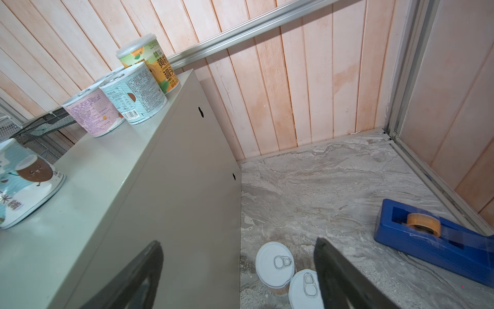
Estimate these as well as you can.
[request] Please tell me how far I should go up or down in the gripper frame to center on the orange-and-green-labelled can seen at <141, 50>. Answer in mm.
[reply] Move the gripper 99 mm up.
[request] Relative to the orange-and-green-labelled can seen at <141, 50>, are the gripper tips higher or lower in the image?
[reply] In the image, the gripper tips appear lower than the orange-and-green-labelled can seen at <141, 50>.
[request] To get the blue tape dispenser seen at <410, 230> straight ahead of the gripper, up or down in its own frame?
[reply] Go down.
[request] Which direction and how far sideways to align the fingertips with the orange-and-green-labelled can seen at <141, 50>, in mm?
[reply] It's 151 mm to the left.
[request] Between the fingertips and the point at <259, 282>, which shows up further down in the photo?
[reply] The point at <259, 282> is further down in the photo.
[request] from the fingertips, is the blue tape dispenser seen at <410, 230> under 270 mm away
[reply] no
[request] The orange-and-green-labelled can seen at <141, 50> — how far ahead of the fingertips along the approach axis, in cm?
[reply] Close to 27 cm.
